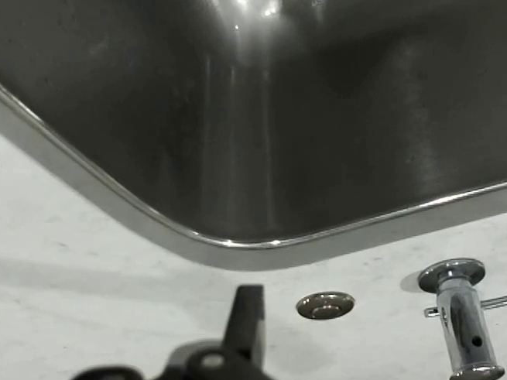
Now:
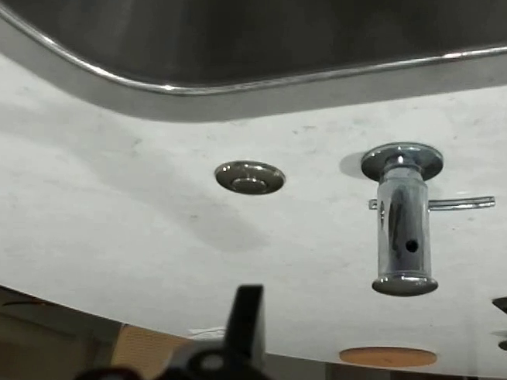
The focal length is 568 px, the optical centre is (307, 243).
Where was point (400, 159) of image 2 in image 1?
[450, 273]
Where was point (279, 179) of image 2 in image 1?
[350, 303]
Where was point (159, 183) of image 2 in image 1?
hidden
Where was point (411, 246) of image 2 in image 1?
[476, 341]
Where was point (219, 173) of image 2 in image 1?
[300, 306]
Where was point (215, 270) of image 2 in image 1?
out of view
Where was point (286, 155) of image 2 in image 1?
[356, 282]
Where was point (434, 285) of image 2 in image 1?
[501, 371]
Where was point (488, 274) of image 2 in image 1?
out of view
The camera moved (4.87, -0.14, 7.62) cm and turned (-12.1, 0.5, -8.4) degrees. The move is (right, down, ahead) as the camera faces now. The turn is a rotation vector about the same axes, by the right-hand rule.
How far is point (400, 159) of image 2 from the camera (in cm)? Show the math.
Match in image 1: (450, 273)
Lens distortion: small
Corrected for the turn = (450, 273) rotated by (12.1, -0.5, 8.4) degrees = (449, 173)
Parallax in x = 449 - 400 = 49 px
Pixels from centre = 449 - 307 = 142 px
Depth = (focal length × move right - pixels from centre × move ahead) / parallax = (568 × 4.87 - 142 × 7.62) / 49 = (2766.16 - 1082.04) / 49 = 1684.12 / 49 = 34.4 cm
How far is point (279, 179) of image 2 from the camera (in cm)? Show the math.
Match in image 1: (350, 303)
Lens distortion: small
Corrected for the turn = (350, 303) rotated by (12.1, -0.5, 8.4) degrees = (345, 188)
Parallax in x = 345 - 279 = 66 px
Pixels from centre = 345 - 307 = 38 px
Depth = (focal length × move right - pixels from centre × move ahead) / parallax = (568 × 4.87 - 38 × 7.62) / 66 = (2766.16 - 289.56) / 66 = 2476.6 / 66 = 37.5 cm
